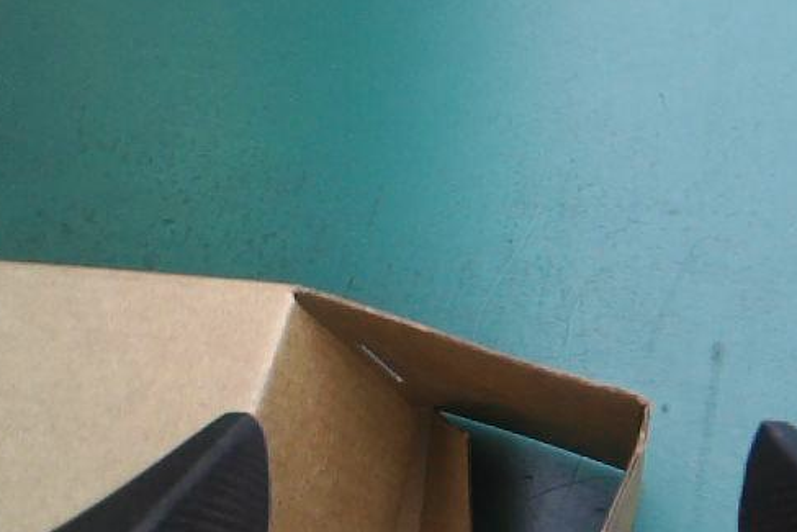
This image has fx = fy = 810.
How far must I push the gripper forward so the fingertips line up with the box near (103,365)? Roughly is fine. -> about 5 inches
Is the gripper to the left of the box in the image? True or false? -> false
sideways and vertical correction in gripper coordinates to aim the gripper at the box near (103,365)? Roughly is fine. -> left: 5 inches / down: 2 inches
